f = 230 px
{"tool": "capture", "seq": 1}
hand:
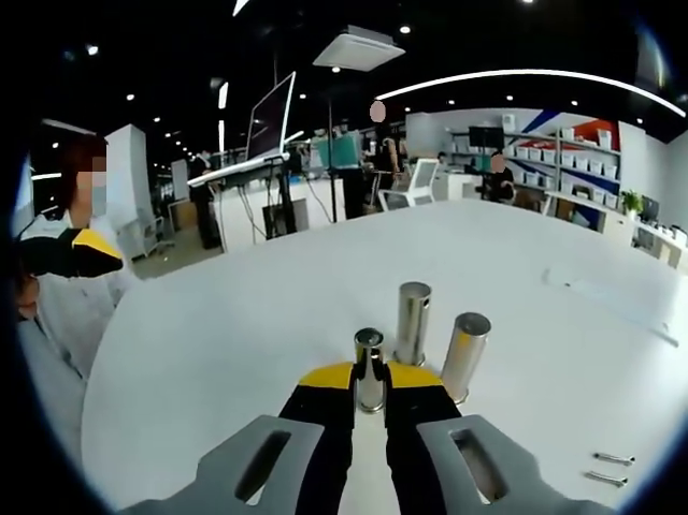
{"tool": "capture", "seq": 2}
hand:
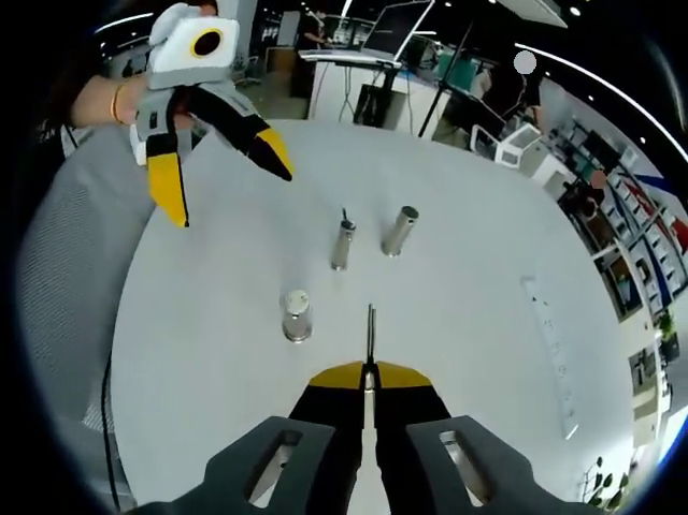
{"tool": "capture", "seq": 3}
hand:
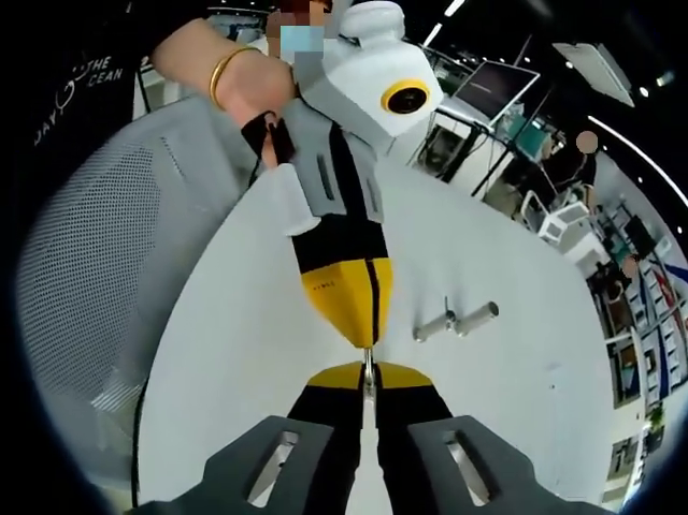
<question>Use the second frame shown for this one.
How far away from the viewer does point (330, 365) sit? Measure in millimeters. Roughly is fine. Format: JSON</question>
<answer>{"estimate_mm": 185}</answer>
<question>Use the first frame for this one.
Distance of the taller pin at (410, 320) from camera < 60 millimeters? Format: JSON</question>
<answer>{"estimate": false}</answer>
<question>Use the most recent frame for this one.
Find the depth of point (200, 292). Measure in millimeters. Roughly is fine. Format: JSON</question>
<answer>{"estimate_mm": 198}</answer>
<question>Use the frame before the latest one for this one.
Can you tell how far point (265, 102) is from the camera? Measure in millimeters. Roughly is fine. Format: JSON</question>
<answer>{"estimate_mm": 2225}</answer>
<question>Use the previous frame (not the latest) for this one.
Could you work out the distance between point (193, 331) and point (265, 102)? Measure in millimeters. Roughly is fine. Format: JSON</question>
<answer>{"estimate_mm": 3126}</answer>
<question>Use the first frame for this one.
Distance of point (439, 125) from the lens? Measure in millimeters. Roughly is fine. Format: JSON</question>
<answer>{"estimate_mm": 4682}</answer>
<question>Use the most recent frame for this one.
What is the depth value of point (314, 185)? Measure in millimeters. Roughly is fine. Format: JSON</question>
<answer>{"estimate_mm": 93}</answer>
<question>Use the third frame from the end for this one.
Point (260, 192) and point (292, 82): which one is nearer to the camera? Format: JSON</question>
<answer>{"estimate": "point (292, 82)"}</answer>
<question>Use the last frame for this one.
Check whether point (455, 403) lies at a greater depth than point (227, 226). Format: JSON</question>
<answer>{"estimate": false}</answer>
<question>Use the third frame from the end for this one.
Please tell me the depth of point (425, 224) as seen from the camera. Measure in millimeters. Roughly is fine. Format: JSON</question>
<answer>{"estimate_mm": 493}</answer>
